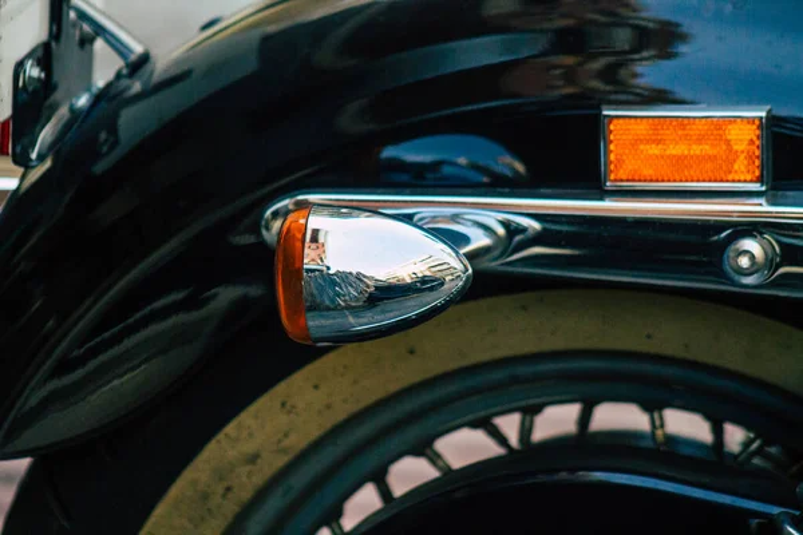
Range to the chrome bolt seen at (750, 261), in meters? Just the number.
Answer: 0.74
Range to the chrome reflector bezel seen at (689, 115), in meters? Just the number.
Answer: 0.75
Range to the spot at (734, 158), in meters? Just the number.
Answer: 0.75
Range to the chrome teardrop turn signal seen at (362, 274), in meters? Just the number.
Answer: 0.73
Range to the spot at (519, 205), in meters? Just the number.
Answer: 0.76
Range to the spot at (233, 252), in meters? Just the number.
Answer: 0.79
